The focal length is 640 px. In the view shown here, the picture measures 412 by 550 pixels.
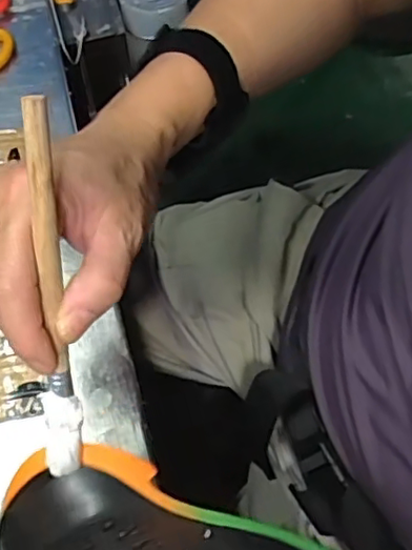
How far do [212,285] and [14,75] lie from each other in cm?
25.9

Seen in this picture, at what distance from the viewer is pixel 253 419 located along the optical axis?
0.473 metres

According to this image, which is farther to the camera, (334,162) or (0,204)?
(334,162)

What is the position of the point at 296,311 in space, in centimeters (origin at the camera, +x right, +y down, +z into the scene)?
(6.6, 2.6, 47.2)

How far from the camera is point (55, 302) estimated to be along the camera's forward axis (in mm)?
283

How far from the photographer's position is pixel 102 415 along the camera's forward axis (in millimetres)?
439

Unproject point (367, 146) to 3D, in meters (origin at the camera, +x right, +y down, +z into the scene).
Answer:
(0.384, -0.306, 1.529)

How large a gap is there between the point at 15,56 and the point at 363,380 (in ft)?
1.344

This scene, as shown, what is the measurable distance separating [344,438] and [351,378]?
1.64 inches

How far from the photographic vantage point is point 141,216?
1.012 feet

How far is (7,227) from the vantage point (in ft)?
0.890

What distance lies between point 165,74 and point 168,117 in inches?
1.11

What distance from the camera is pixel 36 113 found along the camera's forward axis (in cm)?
24.6

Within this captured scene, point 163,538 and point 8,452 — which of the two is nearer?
point 163,538

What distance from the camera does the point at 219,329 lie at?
59.4 cm

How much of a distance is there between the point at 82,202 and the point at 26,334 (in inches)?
2.50

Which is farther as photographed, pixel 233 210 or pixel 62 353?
pixel 233 210

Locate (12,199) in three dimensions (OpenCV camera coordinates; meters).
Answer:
(-0.084, -0.033, 0.275)

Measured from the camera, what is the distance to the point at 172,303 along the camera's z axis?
626 mm

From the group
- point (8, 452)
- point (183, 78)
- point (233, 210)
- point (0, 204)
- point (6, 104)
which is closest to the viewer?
point (0, 204)

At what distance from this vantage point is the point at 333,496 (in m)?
0.406

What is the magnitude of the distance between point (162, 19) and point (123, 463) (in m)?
0.500

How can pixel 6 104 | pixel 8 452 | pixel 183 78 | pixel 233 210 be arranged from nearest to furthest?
pixel 183 78, pixel 8 452, pixel 6 104, pixel 233 210
